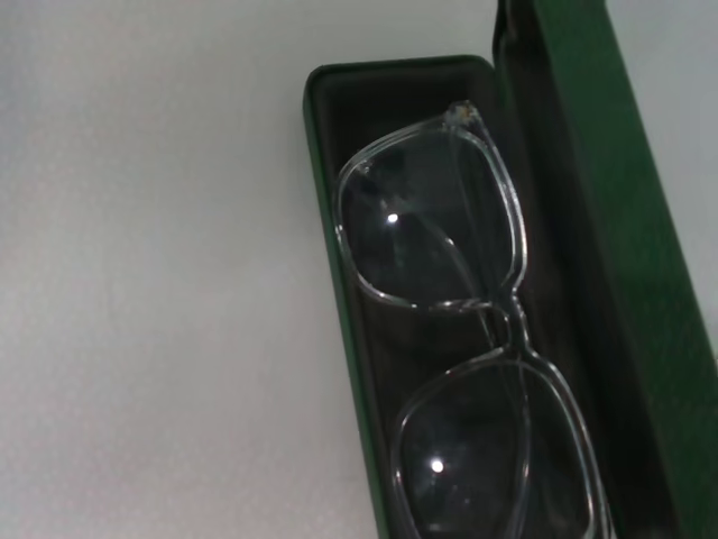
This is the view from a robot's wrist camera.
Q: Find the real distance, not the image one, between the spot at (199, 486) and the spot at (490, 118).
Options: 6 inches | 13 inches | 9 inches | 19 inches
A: 6 inches
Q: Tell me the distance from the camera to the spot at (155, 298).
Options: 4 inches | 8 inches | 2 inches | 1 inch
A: 8 inches
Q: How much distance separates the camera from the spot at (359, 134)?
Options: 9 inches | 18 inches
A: 9 inches
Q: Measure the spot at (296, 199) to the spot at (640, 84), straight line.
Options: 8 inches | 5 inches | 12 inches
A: 5 inches
